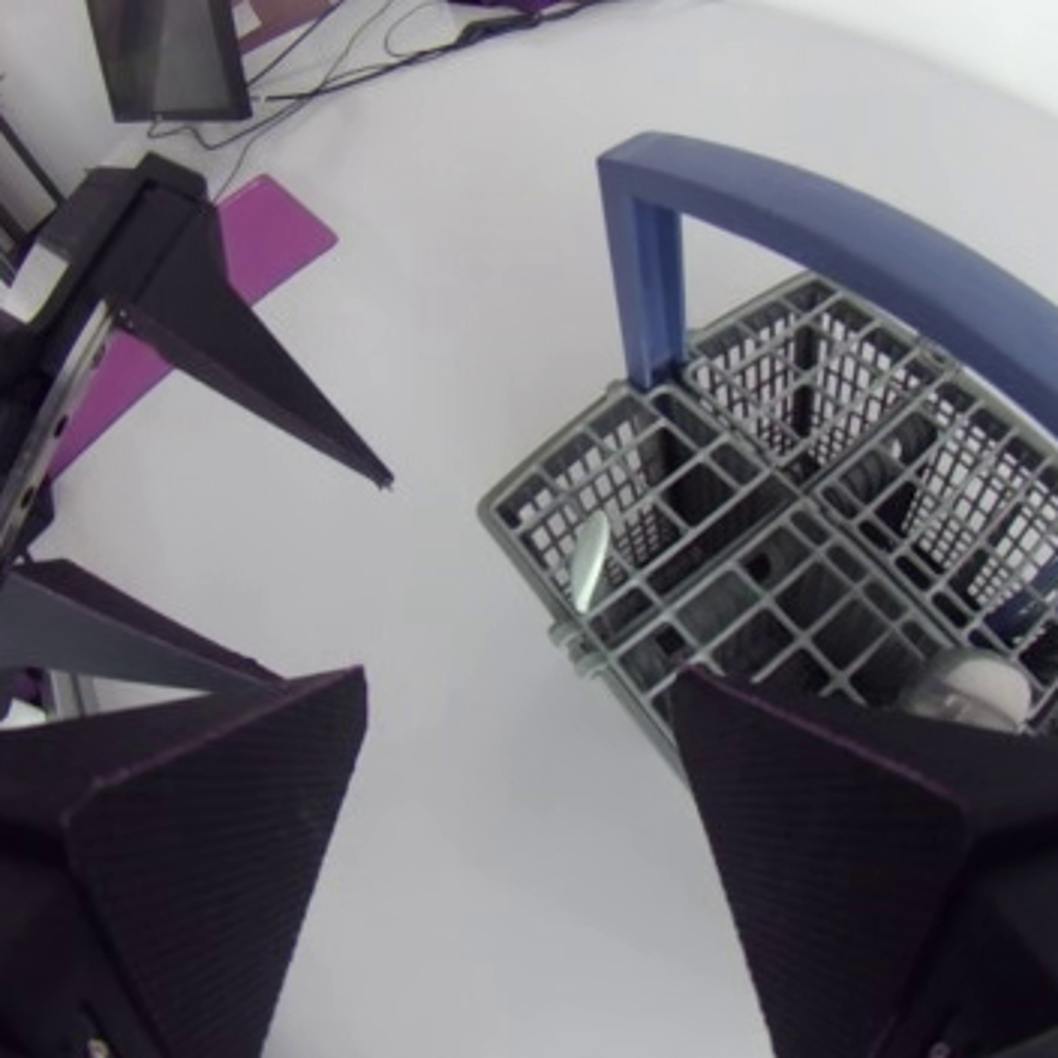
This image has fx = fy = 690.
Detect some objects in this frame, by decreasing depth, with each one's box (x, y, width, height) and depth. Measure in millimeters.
- black monitor: [87, 0, 165, 123], 695 mm
- purple board: [51, 174, 286, 304], 571 mm

